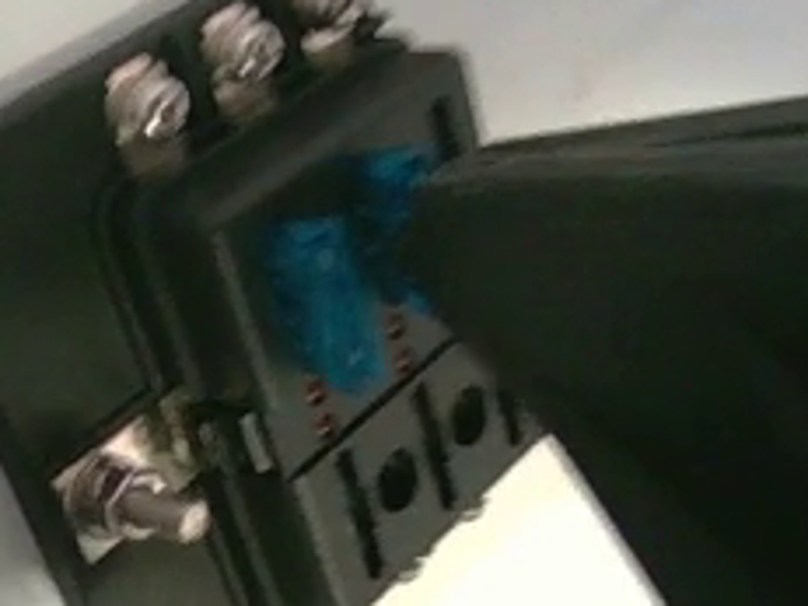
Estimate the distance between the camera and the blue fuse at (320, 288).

0.148 m

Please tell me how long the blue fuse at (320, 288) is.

0.020 m

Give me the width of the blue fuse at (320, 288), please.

0.011 m

